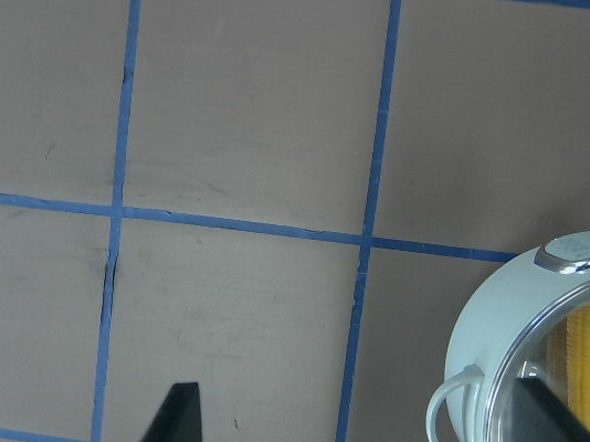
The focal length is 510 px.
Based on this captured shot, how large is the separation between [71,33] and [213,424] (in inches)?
15.69

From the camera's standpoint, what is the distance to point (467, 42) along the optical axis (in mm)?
455

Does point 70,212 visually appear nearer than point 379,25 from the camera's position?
No

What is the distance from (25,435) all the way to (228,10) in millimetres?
462

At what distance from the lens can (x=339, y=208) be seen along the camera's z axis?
0.48 metres

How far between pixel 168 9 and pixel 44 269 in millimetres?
276

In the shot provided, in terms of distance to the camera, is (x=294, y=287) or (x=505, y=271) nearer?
(x=505, y=271)

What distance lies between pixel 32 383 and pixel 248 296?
0.23 m

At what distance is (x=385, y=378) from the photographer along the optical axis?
0.49 metres

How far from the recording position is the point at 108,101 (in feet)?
1.59

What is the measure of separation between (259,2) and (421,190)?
0.753 ft

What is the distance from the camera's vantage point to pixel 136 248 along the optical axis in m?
0.50

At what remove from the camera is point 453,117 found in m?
0.46

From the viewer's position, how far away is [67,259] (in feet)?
1.65

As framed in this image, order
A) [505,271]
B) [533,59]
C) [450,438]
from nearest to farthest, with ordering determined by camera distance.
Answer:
[505,271]
[533,59]
[450,438]

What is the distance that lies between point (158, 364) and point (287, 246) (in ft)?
0.56

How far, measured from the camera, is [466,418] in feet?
1.24

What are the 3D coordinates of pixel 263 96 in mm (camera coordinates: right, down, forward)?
(-29, -116, 475)

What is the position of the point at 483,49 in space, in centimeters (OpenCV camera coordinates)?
(17.1, -15.7, 45.5)

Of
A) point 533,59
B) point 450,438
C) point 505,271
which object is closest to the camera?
point 505,271

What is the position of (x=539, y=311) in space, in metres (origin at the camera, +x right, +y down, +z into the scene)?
(0.169, 0.062, 0.348)

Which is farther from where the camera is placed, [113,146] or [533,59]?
[113,146]

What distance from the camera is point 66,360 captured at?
0.51 m
